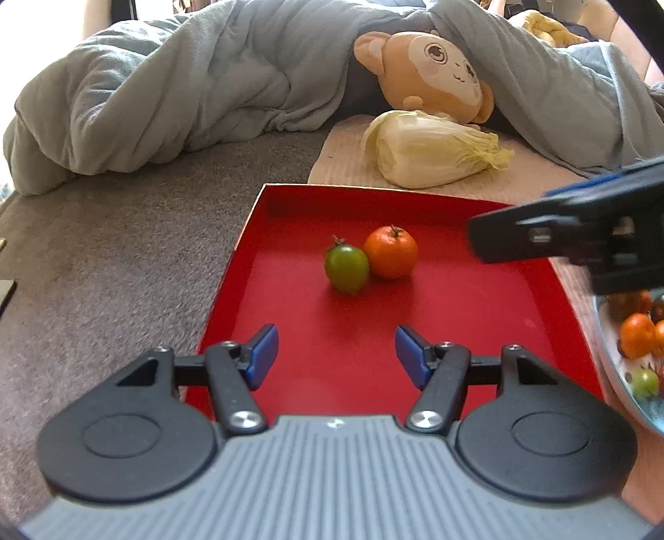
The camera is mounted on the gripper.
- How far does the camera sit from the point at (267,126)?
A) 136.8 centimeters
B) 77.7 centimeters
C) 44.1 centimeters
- C)
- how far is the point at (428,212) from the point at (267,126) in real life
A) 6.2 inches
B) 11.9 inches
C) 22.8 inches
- B)
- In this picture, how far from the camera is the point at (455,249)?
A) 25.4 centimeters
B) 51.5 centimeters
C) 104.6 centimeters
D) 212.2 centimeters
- A)
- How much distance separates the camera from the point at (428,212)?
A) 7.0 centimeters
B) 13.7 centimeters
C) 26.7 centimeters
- C)
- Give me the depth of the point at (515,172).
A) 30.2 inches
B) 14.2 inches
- B)
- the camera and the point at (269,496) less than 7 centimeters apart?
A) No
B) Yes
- B)
